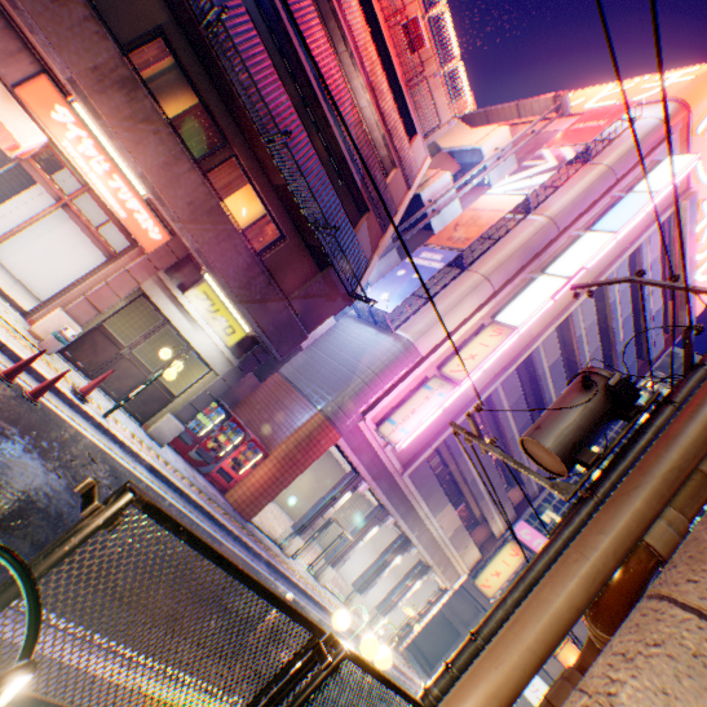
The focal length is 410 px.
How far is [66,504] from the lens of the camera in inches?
253

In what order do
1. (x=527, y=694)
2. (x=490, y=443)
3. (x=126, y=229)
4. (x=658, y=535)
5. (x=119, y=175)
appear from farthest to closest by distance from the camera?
(x=527, y=694)
(x=126, y=229)
(x=119, y=175)
(x=490, y=443)
(x=658, y=535)

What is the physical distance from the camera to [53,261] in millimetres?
12343

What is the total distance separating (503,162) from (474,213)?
4484 mm

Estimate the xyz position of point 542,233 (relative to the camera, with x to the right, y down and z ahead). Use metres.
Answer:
(8.49, -5.41, 18.64)

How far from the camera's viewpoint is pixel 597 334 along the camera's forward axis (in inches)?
925

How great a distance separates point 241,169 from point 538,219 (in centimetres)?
1377

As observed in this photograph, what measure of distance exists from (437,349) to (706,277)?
24406 millimetres

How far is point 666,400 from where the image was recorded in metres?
5.88

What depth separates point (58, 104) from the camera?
29.0 ft

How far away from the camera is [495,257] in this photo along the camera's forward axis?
59.7 feet

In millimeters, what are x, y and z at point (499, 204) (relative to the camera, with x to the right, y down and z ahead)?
(6923, -7055, 19605)

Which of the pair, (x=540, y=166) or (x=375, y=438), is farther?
(x=540, y=166)

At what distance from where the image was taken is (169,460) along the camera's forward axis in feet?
39.6

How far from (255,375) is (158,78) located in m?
12.5

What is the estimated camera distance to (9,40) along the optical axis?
8203 millimetres

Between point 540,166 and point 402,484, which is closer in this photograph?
point 402,484

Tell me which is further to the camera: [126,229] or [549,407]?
[126,229]

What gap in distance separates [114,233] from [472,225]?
14738 mm

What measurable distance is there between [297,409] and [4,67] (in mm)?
12486

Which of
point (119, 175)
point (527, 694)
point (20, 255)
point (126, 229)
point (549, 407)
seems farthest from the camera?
point (527, 694)

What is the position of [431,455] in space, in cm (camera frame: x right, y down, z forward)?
(435, 575, 2342)

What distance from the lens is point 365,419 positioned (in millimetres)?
16021
